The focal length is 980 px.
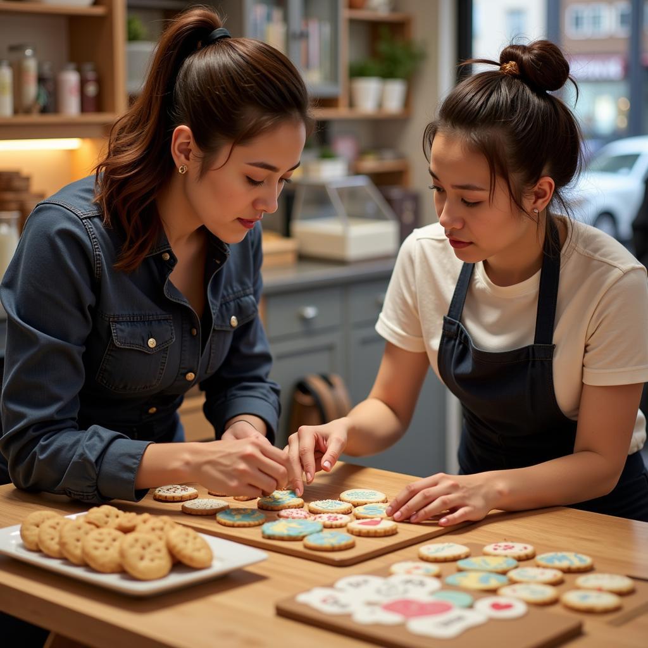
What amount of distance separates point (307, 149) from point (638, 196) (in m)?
1.47

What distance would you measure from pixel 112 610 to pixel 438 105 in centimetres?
105

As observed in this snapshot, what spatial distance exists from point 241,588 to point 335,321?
8.38ft

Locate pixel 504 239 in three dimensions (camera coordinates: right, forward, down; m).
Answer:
(0.30, 1.65, -0.14)

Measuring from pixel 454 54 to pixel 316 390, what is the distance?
1.97m

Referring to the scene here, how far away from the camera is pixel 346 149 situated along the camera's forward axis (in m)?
4.50

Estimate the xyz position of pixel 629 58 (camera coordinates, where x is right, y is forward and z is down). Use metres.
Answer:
(1.30, 4.18, -1.13)

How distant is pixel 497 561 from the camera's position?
1235 mm

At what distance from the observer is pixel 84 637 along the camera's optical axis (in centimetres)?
112

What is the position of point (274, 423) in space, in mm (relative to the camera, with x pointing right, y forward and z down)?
(-95, 1912, 194)

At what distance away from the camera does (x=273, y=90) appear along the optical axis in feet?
5.28

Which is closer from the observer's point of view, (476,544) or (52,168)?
(476,544)

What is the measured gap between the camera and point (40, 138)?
10.8ft

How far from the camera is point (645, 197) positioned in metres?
3.39

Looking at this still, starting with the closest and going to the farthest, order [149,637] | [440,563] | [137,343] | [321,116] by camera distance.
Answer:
1. [149,637]
2. [440,563]
3. [137,343]
4. [321,116]

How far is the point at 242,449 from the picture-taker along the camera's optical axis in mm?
1463

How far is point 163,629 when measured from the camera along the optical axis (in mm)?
1056

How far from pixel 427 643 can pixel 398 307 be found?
98 cm

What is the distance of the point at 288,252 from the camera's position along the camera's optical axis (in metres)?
3.87

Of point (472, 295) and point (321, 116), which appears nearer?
point (472, 295)

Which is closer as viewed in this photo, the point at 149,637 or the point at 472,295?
the point at 149,637

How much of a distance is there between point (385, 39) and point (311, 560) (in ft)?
12.0

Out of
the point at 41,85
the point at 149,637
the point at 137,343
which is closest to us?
the point at 149,637
